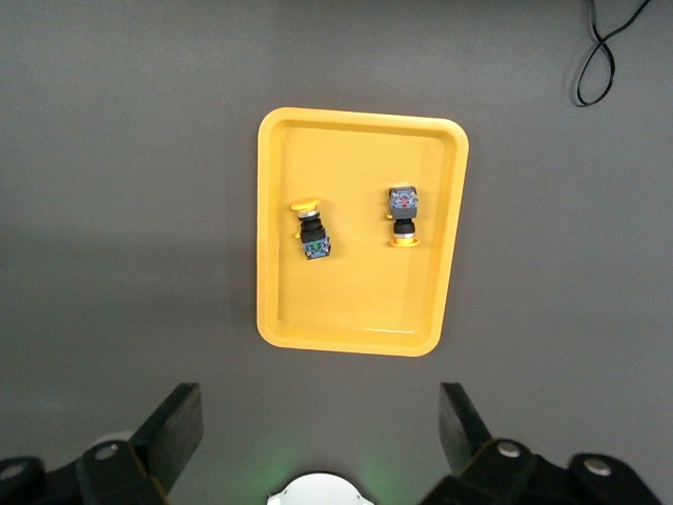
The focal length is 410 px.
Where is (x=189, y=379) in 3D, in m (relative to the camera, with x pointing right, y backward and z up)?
(-0.240, -0.650, -0.201)

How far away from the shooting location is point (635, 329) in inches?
23.65

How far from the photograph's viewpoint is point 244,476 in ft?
2.31

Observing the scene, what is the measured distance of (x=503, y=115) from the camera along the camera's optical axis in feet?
1.71

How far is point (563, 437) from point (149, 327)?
2.251 feet

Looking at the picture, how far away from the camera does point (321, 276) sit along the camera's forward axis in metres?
0.59

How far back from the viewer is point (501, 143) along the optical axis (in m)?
0.53

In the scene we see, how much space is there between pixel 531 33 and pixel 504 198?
203 mm

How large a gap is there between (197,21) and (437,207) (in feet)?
1.27

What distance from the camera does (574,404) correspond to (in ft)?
2.10

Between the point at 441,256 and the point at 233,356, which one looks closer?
the point at 441,256

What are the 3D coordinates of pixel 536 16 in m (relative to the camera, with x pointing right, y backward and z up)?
(0.238, -0.487, 0.287)

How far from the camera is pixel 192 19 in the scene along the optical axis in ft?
1.64

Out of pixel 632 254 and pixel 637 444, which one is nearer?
pixel 632 254

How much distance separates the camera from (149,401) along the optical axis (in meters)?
0.67

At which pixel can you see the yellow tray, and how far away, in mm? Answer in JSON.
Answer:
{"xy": [358, 306], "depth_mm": 604}

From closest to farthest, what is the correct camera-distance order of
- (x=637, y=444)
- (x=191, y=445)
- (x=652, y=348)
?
(x=191, y=445), (x=652, y=348), (x=637, y=444)

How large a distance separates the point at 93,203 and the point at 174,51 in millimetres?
240
